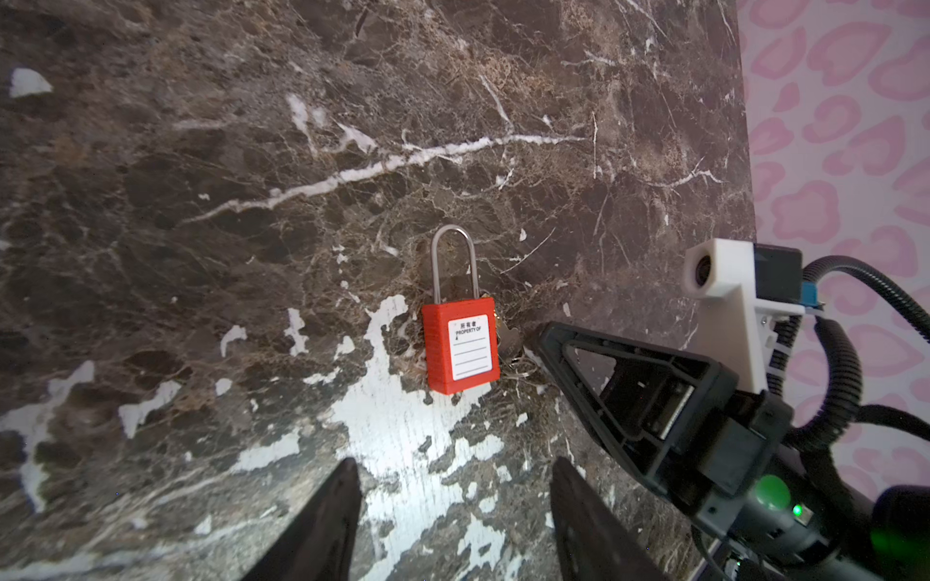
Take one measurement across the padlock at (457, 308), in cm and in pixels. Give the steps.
Actual size ≈ 4.2 cm
Edge pixels: (421, 312), (494, 305)
Apparent size = sqrt((494 - 421)^2 + (312 - 305)^2) = 73 px
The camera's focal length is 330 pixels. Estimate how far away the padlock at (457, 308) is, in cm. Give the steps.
Depth = focal length * actual size / apparent size = 330 * 4.2 / 73 = 19.0 cm
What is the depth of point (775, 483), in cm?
15.5
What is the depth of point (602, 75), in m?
0.29
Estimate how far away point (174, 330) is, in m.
0.13
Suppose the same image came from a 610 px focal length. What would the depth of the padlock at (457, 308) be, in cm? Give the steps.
Depth = focal length * actual size / apparent size = 610 * 4.2 / 73 = 35.1 cm
